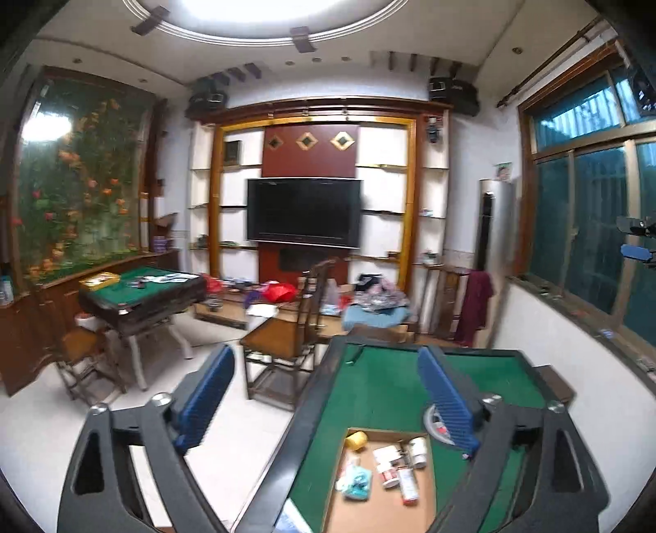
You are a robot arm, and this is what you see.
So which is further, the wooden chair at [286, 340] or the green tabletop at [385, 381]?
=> The wooden chair
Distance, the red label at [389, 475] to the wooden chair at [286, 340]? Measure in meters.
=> About 1.23 metres
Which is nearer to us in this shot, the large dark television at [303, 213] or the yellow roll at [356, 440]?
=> The yellow roll
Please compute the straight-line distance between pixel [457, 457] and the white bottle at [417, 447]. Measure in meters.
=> About 0.12 metres
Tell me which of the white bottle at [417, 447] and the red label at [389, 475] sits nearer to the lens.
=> The red label
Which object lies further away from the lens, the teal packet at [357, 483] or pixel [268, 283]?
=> Pixel [268, 283]
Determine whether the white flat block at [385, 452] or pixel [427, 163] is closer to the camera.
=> The white flat block at [385, 452]
